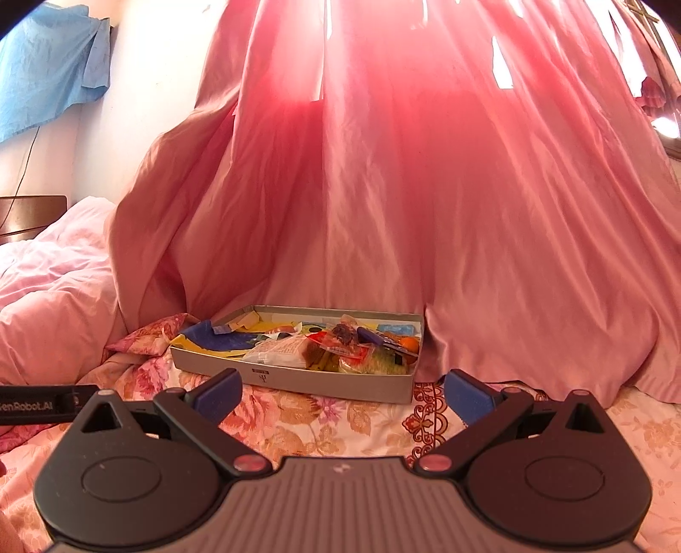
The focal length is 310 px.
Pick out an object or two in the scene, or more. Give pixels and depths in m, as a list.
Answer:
- snacks [341, 339]: 0.415 m
- grey box [297, 383]: 0.354 m
- pink curtain [425, 192]: 0.563 m

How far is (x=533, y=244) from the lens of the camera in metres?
0.503

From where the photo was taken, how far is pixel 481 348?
0.458m

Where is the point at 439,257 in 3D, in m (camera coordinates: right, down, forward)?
(0.178, -0.072, 0.568)

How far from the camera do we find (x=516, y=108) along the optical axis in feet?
1.406

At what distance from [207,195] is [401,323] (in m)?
0.423

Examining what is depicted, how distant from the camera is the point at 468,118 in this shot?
0.536 meters

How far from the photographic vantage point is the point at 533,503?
3.9 cm

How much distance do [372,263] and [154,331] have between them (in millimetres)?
408

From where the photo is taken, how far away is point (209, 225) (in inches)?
20.99

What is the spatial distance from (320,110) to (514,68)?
0.452 m

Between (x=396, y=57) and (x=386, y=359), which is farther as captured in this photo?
(x=396, y=57)

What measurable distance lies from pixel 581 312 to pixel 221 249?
2.253 ft

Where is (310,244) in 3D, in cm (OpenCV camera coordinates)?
(-6.8, -10.6, 64.1)

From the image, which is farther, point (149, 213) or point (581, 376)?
point (149, 213)

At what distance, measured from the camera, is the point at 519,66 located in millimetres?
378

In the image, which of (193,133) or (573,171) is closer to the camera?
(573,171)

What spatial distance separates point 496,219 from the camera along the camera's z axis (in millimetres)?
534
